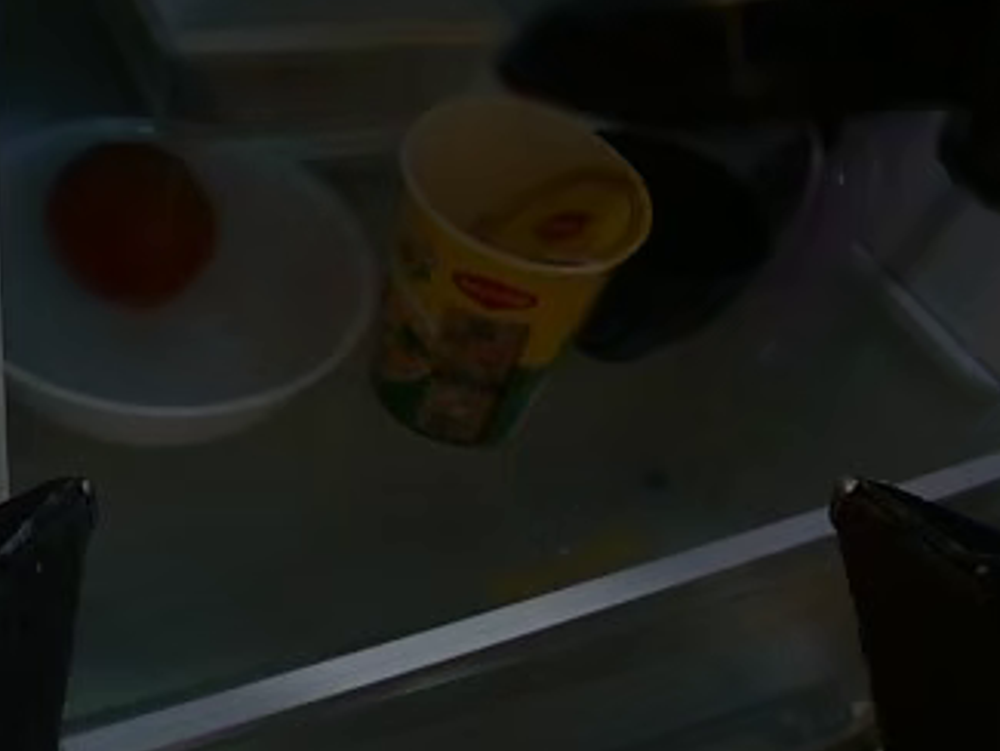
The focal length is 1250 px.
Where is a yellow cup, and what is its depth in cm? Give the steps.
Pixel: (481, 315)
Endpoints: (403, 210), (574, 330)
Apparent span = √((574 − 403)² + (330 − 210)²) = 209 px
Real span ≈ 7.1 cm
Depth = focal length × real span / apparent span = 1250 × 7.1 / 209 = 42.5 cm
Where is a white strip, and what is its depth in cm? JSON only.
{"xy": [192, 721], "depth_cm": 38.1}
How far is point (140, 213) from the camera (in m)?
0.469
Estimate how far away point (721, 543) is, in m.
0.462
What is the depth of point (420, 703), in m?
0.456
